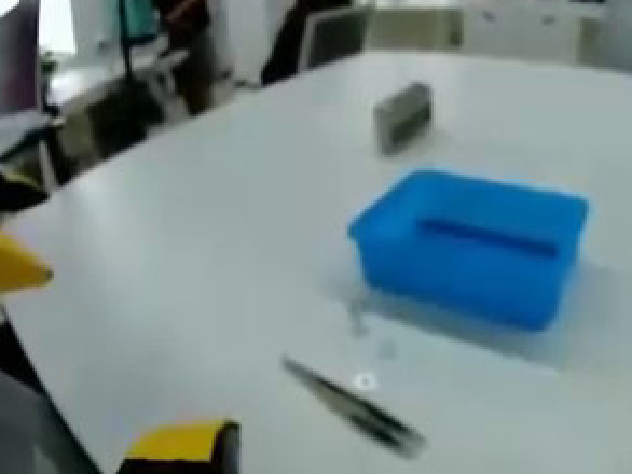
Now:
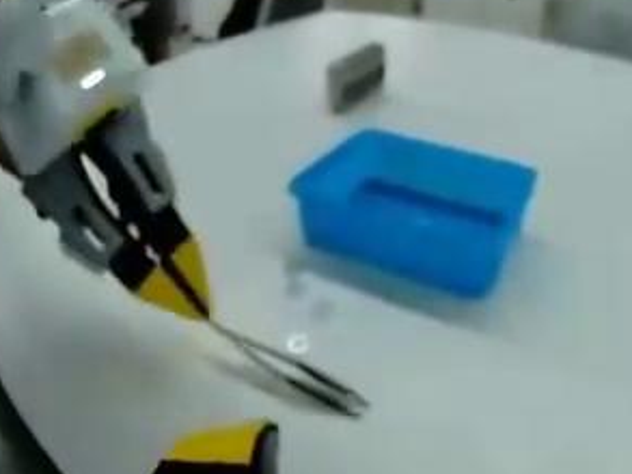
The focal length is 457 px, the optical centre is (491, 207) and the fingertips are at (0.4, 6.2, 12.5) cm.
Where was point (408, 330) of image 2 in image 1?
[472, 365]
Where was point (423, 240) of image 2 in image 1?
[482, 276]
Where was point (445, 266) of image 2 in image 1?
[505, 300]
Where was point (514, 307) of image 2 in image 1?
[575, 335]
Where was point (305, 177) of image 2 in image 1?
[362, 221]
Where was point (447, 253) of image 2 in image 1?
[507, 287]
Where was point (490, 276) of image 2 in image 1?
[550, 308]
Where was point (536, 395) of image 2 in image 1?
[597, 420]
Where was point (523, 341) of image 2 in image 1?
[583, 369]
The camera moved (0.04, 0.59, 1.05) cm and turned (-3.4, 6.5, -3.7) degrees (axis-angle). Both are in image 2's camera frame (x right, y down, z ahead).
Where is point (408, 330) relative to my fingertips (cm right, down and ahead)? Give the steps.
Same point in image 1: (472, 365)
Lens distortion: small
Corrected for the turn = (472, 365) rotated by (3.4, -6.5, 3.7) degrees = (411, 334)
Parallax in y = 334 - 330 = 4 px, too small to triangulate
Estimated depth ~ 28.8 cm
Right of the camera ~ -5.4 cm
Down from the camera ~ 8.1 cm
Offset = (right, down, depth) - fingertips = (-5.4, 8.1, 28.8) - (0.4, 6.2, 12.5) = (-5.8, 1.9, 16.3) cm
Would closing now pinch that exact spot? no
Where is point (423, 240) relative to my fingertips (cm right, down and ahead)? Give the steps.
Same point in image 1: (482, 276)
Lens distortion: small
Corrected for the turn = (482, 276) rotated by (3.4, -6.5, 3.7) degrees = (426, 247)
Parallax in y = 247 - 240 = 7 px, too small to triangulate
Estimated depth ~ 30.4 cm
Right of the camera = (x - centre x) * depth / focal length = (423 - 491) * 30.4 / 457 = -4.5 cm
Down from the camera = (y - centre y) * depth / focal length = (240 - 207) * 30.4 / 457 = 2.2 cm
Offset = (right, down, depth) - fingertips = (-4.5, 2.2, 30.4) - (0.4, 6.2, 12.5) = (-4.9, -4.0, 17.9) cm
Would closing now pinch that exact spot? no
